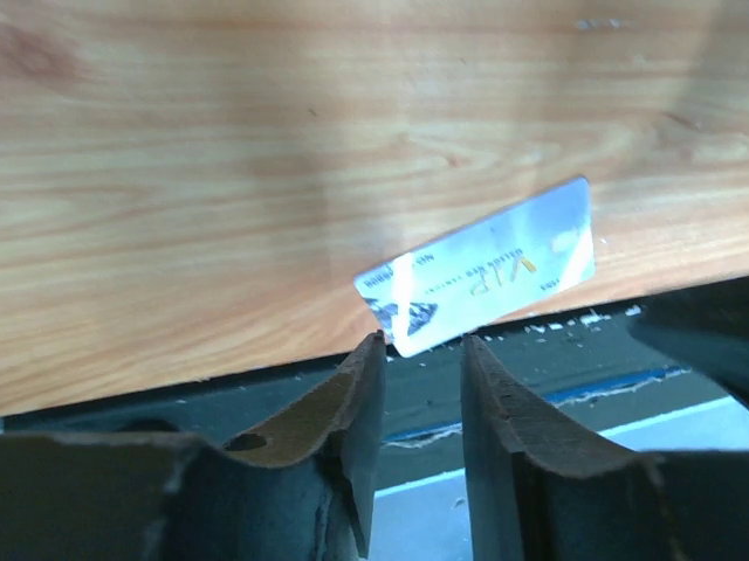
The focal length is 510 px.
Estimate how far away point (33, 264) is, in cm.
13.2
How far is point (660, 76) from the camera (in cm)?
14.9
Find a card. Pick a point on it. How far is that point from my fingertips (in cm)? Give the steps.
Where the fingertips would meet: pixel (423, 345), depth ~ 14.9 cm
Card: pixel (513, 257), depth ~ 18.6 cm
Forward = object depth - fingertip depth = 18.6 - 14.9 = 3.7 cm
Right of the fingertips ~ 3.3 cm
Down from the fingertips ~ -2.8 cm
Total distance = sqrt(forward**2 + right**2 + down**2) = sqrt(3.7**2 + 3.3**2 + (-2.8)**2) = 5.7 cm
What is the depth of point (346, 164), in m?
0.139
